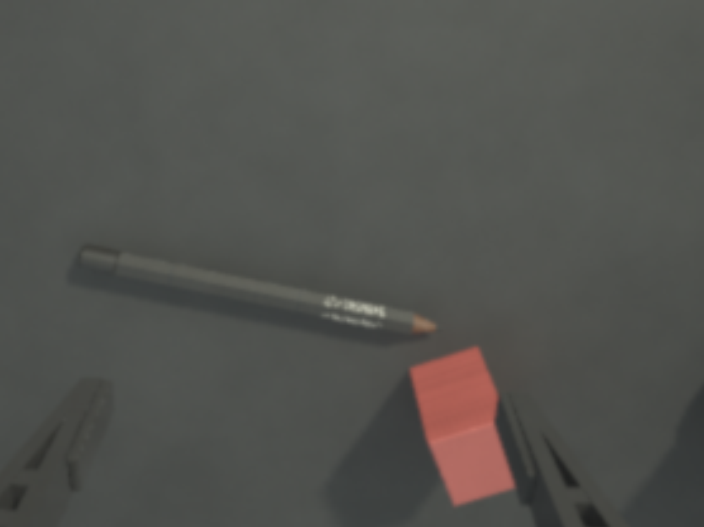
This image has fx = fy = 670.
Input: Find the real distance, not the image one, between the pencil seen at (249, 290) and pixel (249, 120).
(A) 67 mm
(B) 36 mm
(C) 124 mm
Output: A
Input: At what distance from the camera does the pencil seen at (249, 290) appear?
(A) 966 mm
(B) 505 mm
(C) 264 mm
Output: C
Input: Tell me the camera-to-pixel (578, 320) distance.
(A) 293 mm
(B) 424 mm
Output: A
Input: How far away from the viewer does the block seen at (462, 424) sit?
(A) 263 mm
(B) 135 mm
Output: A
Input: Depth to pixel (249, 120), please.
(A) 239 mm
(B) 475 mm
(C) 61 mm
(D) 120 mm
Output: A
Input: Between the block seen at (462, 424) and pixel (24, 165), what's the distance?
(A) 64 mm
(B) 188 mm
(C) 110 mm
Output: B
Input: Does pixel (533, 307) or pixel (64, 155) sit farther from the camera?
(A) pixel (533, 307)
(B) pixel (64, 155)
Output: A
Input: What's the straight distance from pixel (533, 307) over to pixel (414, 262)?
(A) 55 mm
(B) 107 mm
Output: A
